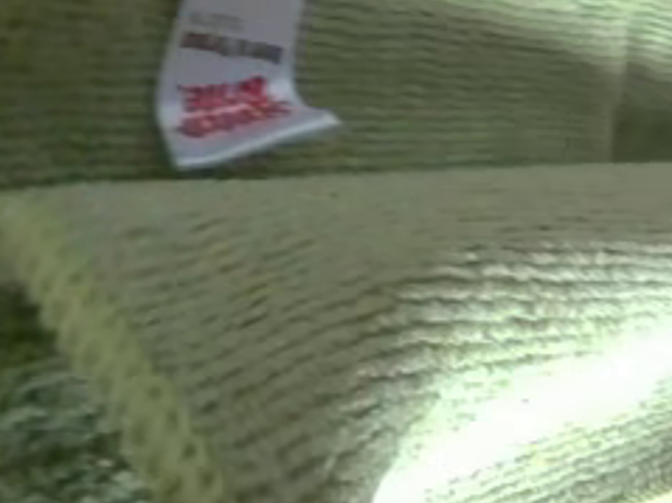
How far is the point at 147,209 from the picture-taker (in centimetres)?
8.8

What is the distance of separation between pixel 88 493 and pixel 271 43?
6.1cm

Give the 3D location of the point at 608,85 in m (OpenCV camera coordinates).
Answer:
(0.054, -0.033, 0.187)

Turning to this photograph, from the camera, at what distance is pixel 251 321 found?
80 millimetres

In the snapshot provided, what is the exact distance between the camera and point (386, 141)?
0.143 metres

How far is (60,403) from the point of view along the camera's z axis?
0.330 feet

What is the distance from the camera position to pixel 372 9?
0.133 m

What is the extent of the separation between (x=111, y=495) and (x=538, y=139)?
0.107 m

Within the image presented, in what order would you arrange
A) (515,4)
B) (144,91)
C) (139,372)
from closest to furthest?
1. (139,372)
2. (144,91)
3. (515,4)

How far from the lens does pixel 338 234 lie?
0.097m

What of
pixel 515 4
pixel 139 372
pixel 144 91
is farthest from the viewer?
pixel 515 4

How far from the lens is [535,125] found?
0.172m

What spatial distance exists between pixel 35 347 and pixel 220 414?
3.7 cm

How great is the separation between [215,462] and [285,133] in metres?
0.067

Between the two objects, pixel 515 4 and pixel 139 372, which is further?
pixel 515 4

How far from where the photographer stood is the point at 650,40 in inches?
7.76

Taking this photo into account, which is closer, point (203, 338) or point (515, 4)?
point (203, 338)

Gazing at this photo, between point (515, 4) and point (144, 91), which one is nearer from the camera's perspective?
point (144, 91)

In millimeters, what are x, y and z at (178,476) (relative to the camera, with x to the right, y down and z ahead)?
(-12, 17, 68)

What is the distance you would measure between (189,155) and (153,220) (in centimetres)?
3.0

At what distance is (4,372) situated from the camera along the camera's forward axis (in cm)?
9.9

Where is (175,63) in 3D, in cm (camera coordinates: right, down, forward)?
(-2.0, -2.3, 11.0)

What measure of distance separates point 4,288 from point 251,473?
0.042 meters
